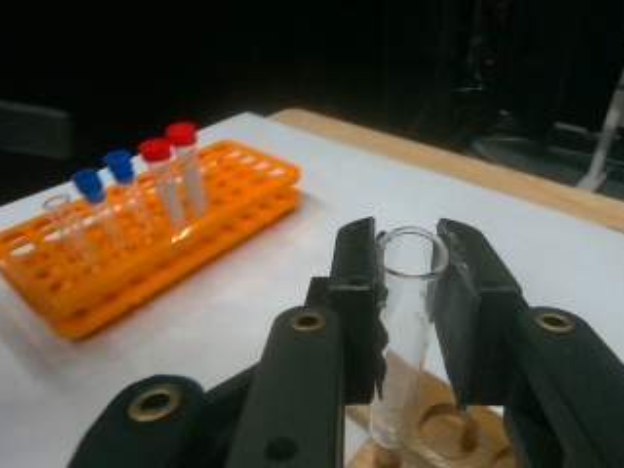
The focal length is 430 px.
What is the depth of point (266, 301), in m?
0.341
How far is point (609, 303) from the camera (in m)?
0.331
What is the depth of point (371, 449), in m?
0.227
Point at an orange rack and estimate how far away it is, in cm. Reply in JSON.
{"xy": [78, 295], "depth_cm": 28.6}
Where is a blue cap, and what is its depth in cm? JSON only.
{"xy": [86, 180], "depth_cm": 27.4}
